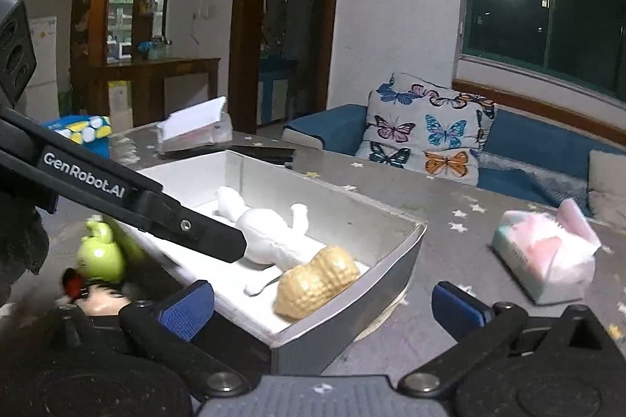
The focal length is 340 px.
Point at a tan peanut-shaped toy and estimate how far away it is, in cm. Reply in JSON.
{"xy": [305, 288], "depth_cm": 25.3}
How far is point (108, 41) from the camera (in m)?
3.360
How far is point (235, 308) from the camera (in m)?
0.181
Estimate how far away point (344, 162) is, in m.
0.654
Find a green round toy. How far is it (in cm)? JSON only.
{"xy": [99, 255], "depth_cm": 24.9}
